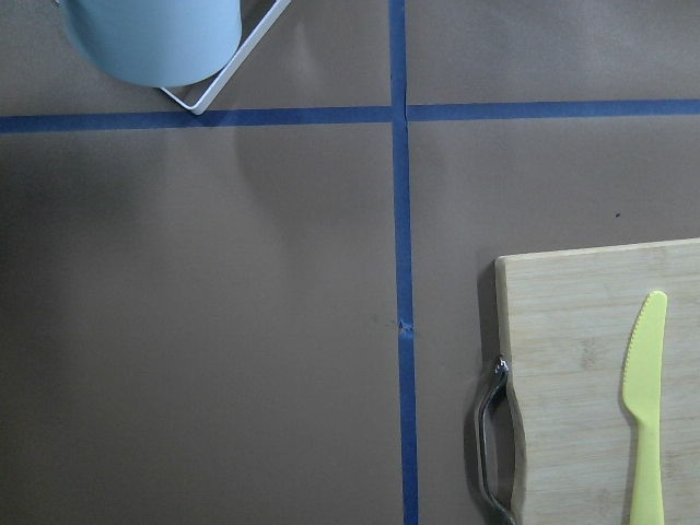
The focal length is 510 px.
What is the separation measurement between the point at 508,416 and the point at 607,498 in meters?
0.07

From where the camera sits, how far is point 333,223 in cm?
30.7

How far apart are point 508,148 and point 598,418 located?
171 mm

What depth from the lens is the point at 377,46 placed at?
1.003 ft

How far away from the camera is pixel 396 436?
0.31 m

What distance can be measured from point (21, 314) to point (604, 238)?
13.95 inches

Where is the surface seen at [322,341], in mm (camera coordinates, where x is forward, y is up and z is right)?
(309, -46, -17)

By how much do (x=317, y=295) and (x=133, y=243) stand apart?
113mm

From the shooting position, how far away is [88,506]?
0.996 feet

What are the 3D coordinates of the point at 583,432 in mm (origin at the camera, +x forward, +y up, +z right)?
(303, -100, 139)

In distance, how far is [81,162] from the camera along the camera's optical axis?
299 millimetres

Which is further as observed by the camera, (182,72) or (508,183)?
(508,183)

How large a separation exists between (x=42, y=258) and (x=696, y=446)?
1.337 feet

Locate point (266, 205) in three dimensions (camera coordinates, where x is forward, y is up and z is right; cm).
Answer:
(30.5, 3.6, -5.0)

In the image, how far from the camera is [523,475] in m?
0.30

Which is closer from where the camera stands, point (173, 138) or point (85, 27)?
point (85, 27)

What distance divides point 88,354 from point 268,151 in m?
0.16

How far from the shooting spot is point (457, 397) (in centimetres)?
31.3

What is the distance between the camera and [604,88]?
0.31 metres

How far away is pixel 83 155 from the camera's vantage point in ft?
0.98
